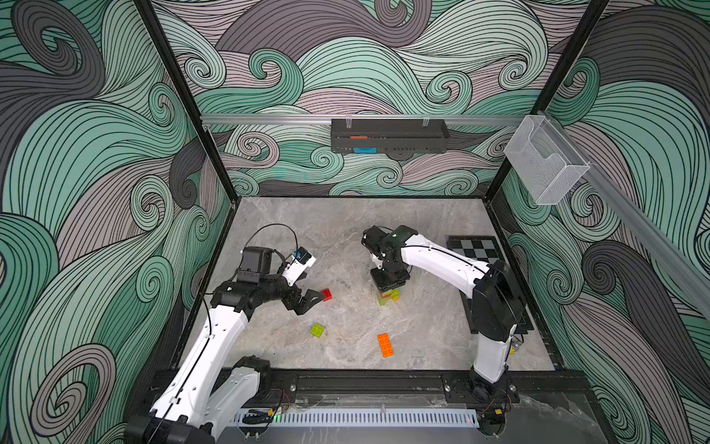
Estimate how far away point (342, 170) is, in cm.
117.7
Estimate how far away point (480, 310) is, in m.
0.488
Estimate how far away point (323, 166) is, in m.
1.158
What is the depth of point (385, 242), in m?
0.640
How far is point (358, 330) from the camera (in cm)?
85.7
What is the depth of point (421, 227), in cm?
112.8
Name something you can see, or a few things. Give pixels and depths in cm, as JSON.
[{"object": "orange flat lego plate", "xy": [384, 340], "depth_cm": 82.9}, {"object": "black base rail", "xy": [282, 384], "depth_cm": 75.3}]
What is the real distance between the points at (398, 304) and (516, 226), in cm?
59.6
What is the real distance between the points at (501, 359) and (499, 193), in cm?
83.0
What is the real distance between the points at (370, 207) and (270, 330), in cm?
63.4
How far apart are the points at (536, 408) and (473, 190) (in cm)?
84.1
